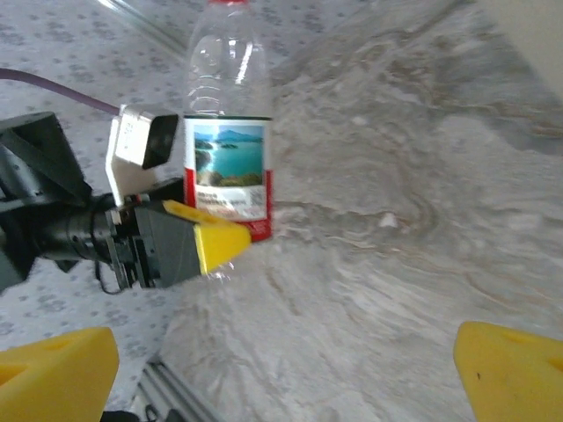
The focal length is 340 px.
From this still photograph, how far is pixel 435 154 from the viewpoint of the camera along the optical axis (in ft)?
1.201

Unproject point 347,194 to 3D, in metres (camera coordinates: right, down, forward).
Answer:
(0.086, -0.022, 0.452)

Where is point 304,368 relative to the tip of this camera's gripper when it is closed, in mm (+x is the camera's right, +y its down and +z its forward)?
(24, 147, 302)

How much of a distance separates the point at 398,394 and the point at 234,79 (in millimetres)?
292

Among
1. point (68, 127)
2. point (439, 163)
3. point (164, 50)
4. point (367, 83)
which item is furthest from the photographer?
point (164, 50)

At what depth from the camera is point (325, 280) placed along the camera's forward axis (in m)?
0.423

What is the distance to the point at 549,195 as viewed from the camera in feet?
0.871

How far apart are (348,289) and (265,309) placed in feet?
0.517

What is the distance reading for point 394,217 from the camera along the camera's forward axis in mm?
377

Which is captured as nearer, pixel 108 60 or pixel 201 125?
pixel 201 125

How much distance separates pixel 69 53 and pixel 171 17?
23.2cm

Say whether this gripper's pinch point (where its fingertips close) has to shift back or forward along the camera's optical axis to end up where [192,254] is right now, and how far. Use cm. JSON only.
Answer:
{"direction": "forward", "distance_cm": 13.5}

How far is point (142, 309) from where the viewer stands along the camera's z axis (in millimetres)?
775

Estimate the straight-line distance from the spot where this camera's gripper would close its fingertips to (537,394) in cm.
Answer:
5.5

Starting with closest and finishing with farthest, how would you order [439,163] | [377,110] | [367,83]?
[439,163]
[377,110]
[367,83]

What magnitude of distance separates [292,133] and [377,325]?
0.400 meters

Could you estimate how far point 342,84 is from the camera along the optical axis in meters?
0.565

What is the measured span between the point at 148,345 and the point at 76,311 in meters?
0.174

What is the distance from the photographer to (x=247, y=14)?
9.40 inches

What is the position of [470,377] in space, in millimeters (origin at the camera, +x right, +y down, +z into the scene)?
(48, 43, 88)

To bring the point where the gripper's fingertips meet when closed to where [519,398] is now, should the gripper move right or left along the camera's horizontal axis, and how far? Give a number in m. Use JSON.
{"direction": "right", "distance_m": 0.048}

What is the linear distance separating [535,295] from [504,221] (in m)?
0.064

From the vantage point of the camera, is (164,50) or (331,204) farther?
(164,50)

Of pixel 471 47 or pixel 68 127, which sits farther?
pixel 68 127

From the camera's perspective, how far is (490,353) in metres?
0.079

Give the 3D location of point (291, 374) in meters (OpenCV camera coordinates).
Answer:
(0.011, 0.195, 0.408)

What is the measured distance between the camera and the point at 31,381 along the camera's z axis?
6.4 cm
